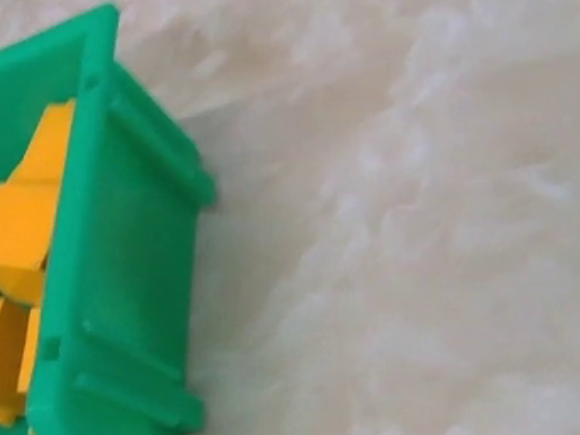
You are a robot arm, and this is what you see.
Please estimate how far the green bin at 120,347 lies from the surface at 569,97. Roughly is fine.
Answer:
That's roughly 6 in.
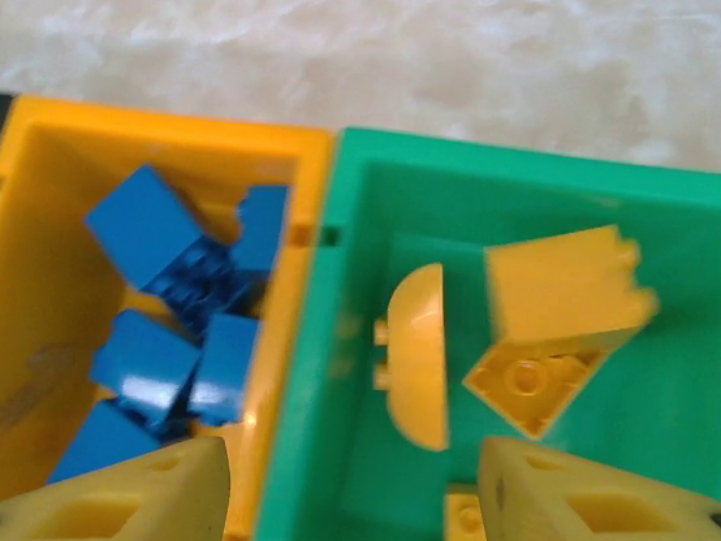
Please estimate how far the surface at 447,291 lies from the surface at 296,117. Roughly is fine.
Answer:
That's roughly 4 in.
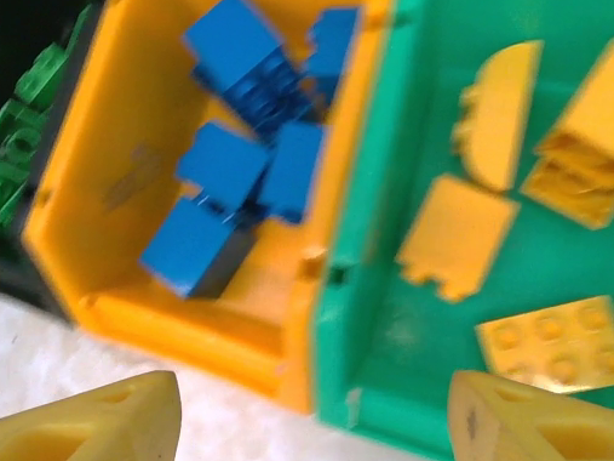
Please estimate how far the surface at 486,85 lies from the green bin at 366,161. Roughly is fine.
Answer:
That's roughly 3 in.
